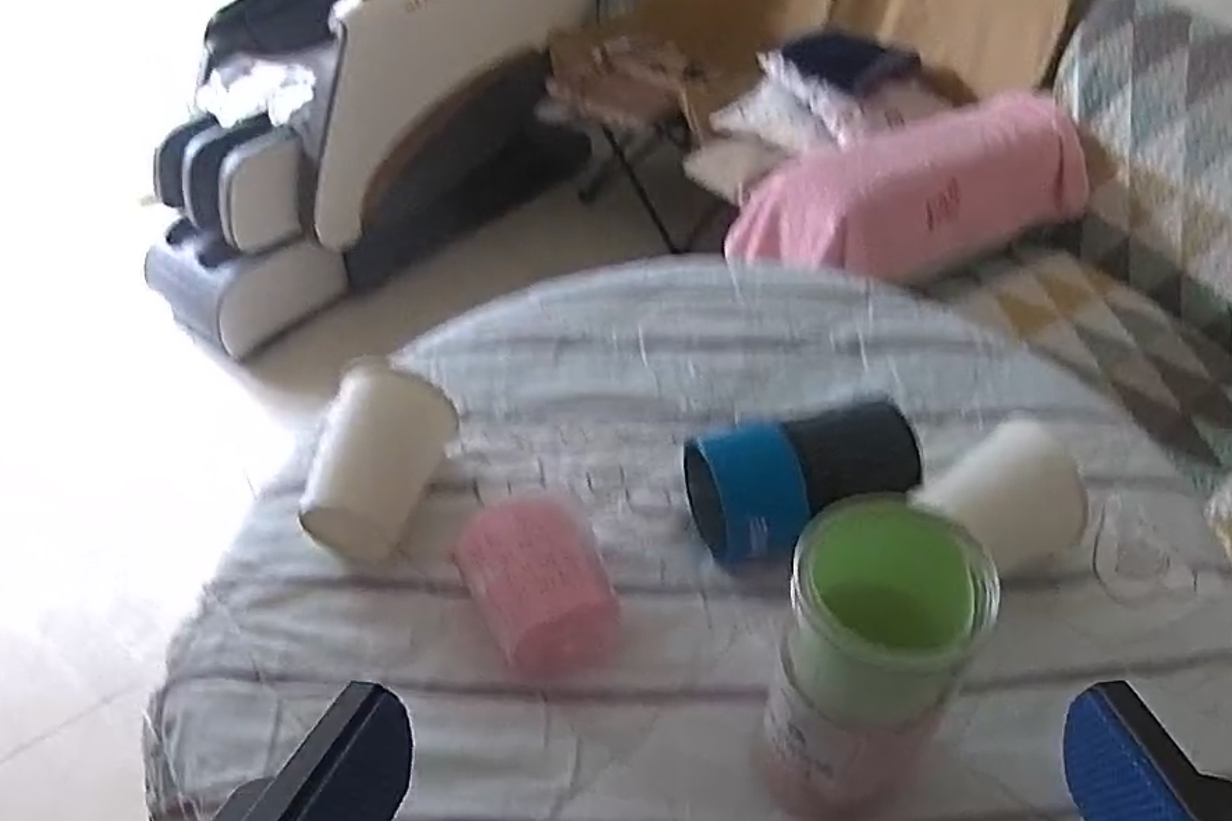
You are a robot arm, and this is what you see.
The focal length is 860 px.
(1) Measured horizontally, which is nearer the right border of the photo: the white cup at [1009, 493] or the pink cup at [535, 582]?
Solution: The white cup
(2) Quick one: tapping the pink cup at [535, 582] to move it nearer the blue-and-black cup at [798, 477]. right or left side, as seen in the image?
Solution: Left
(3) For the green-and-pink cup at [876, 660] to be kept by the crop, which half of the frame should be trimmed off, left or right?
Solution: Left
(4) For someone facing the camera, would it be right to tell them the white cup at [1009, 493] is on their left compared to the blue-and-black cup at [798, 477]?
Solution: Yes
